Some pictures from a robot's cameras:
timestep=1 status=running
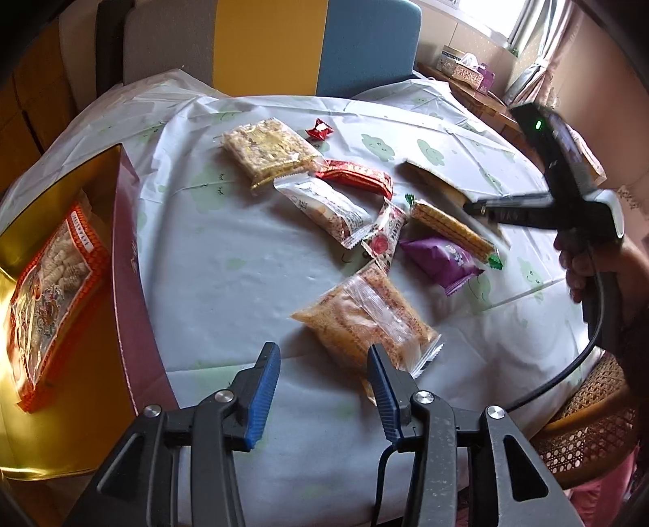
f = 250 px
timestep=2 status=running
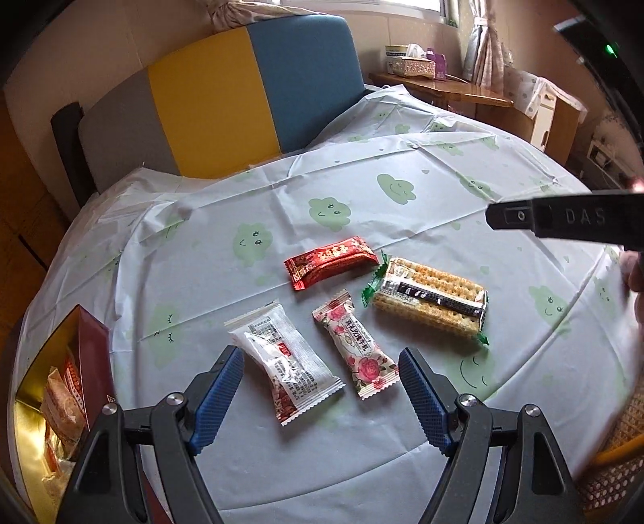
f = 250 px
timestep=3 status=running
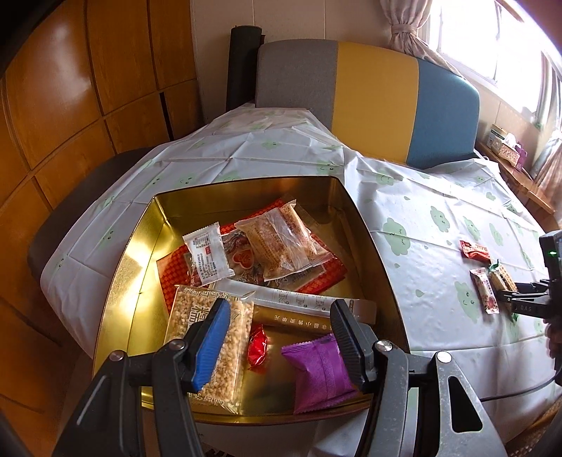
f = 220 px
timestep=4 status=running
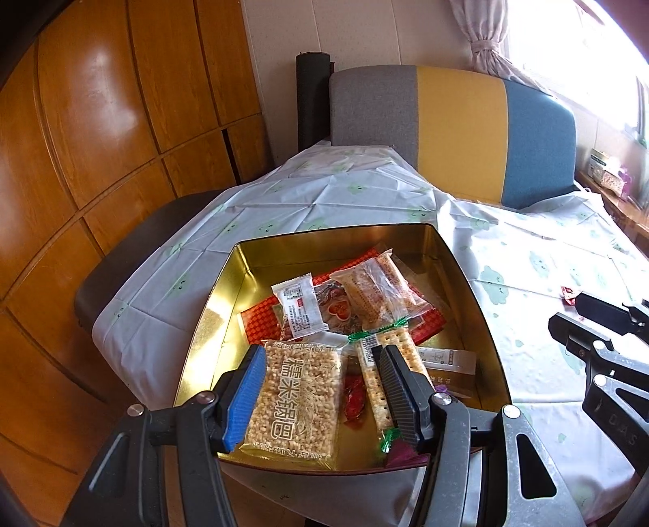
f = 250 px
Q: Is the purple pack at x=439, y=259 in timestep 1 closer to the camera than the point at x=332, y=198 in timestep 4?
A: yes
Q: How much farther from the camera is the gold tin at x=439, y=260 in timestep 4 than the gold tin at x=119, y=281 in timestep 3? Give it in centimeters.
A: 10.6 cm
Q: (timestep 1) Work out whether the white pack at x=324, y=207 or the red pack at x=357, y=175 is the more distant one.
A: the red pack
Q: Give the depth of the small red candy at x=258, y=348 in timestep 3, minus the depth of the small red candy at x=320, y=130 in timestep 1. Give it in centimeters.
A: -9.7 cm
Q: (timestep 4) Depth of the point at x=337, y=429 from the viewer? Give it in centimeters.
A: 17.4 cm
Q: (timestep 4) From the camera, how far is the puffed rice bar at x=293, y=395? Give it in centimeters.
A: 19.0 cm
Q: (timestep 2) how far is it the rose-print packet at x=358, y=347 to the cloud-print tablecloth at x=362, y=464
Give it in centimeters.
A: 8.1 cm
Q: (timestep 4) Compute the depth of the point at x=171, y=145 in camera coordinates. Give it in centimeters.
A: 72.6 cm
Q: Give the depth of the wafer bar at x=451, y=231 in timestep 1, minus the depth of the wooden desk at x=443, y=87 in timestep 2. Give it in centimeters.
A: -44.4 cm
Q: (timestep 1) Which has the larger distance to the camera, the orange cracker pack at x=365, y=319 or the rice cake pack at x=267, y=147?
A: the rice cake pack
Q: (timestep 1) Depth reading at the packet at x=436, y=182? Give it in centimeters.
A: 26.0 cm
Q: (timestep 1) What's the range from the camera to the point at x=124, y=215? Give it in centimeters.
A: 13.7 cm
